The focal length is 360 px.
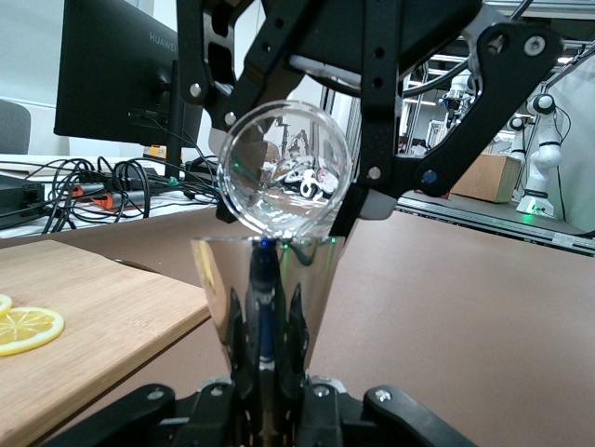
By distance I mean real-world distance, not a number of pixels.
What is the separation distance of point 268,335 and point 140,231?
1.725ft

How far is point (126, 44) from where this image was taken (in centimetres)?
83.7

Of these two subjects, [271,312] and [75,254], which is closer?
[271,312]

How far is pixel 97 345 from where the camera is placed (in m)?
0.25

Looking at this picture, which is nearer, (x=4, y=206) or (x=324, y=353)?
(x=324, y=353)

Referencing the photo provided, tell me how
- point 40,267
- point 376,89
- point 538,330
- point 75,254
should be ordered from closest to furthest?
point 376,89 → point 40,267 → point 75,254 → point 538,330

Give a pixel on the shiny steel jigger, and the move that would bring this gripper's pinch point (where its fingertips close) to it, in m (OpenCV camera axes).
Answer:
(265, 289), offset (0.001, -0.046, -0.066)

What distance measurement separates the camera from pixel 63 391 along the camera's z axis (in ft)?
0.69

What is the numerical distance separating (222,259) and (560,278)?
34.18 inches

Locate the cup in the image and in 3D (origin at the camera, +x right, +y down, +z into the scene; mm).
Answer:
[284, 168], at (-7, -26, 157)

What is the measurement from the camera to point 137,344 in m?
0.27

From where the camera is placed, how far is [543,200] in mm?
2139

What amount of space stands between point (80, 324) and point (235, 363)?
22.7cm

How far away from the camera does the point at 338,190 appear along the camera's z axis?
0.481 feet

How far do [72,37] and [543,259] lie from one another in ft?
3.90

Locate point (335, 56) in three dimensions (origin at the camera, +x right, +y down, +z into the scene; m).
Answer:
(0.014, -0.071, 0.149)

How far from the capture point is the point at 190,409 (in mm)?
107

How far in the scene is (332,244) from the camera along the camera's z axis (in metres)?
0.10

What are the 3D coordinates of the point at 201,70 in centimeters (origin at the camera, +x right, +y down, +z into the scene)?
(-4.6, -7.3, 16.6)
